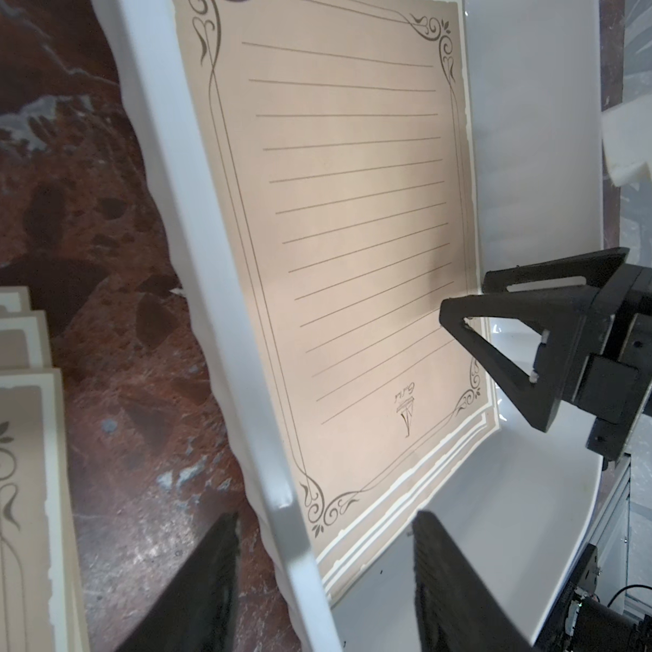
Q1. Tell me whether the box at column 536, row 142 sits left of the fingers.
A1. No

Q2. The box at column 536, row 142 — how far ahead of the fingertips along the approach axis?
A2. 18.8 centimeters

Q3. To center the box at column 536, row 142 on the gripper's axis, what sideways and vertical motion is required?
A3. Right: 13.1 centimeters / up: 8.0 centimeters

